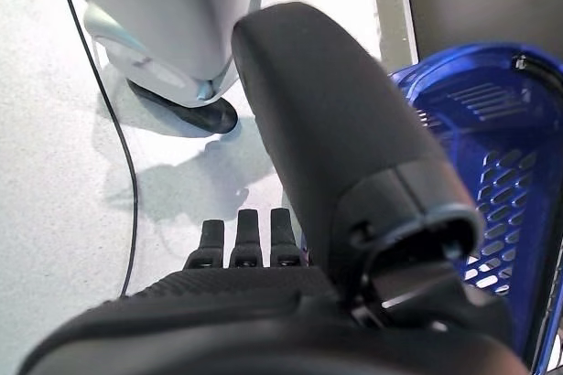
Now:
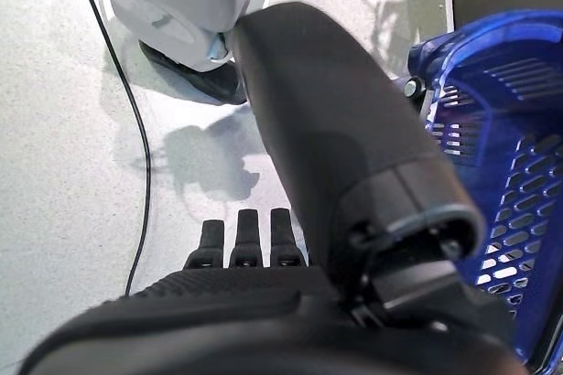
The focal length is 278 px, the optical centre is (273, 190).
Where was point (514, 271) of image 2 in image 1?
[494, 279]
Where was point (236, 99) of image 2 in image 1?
[222, 127]
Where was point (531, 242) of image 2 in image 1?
[507, 251]
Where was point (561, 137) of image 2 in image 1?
[522, 151]
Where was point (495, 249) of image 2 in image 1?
[475, 259]
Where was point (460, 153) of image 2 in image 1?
hidden
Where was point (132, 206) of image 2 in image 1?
[118, 237]
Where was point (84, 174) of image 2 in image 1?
[70, 207]
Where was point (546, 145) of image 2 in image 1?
[510, 160]
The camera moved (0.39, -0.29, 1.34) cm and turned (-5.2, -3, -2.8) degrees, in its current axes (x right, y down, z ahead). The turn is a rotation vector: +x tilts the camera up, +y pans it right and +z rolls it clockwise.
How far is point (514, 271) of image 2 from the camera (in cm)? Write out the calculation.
Same point in image 1: (494, 279)
Lens distortion: small
Corrected for the turn = (494, 279) rotated by (5.2, 3, 2.8) degrees = (508, 266)
Shift in x = 508 - 514 = -6 px, too small to triangulate
Depth by eye ~ 40.5 cm
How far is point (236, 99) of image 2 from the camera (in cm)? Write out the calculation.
Same point in image 1: (222, 127)
Lens distortion: small
Corrected for the turn = (222, 127) rotated by (5.2, 3, 2.8) degrees = (240, 98)
Shift in x = 240 - 236 = 4 px, too small to triangulate
Depth by eye ~ 49.4 cm
